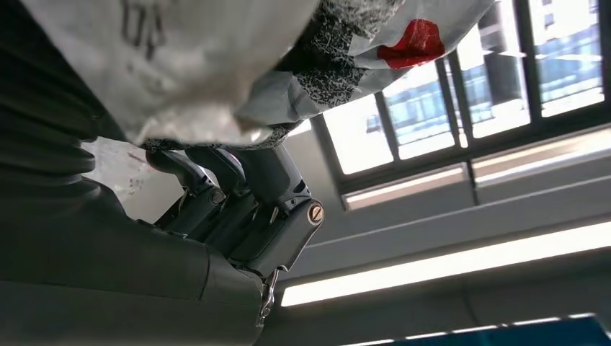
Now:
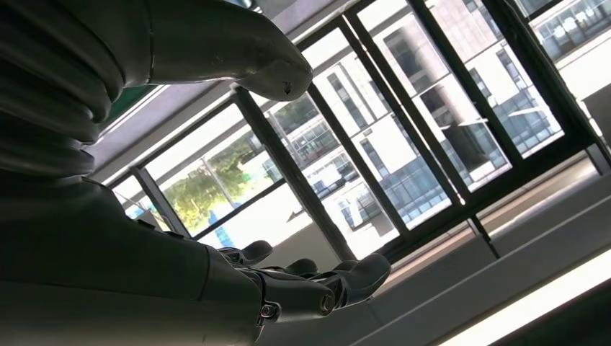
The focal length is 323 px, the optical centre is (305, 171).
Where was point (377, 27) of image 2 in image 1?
out of view
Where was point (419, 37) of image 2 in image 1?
out of view
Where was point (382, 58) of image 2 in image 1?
out of view
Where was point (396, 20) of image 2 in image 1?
out of view
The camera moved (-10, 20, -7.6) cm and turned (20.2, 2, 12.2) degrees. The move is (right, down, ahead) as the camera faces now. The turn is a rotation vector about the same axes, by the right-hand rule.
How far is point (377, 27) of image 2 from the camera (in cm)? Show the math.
Same point in image 1: out of view, so can't triangulate
Estimated depth ≈ 289.2 cm
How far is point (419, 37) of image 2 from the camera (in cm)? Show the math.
Same point in image 1: out of view, so can't triangulate
Estimated depth ≈ 287.3 cm
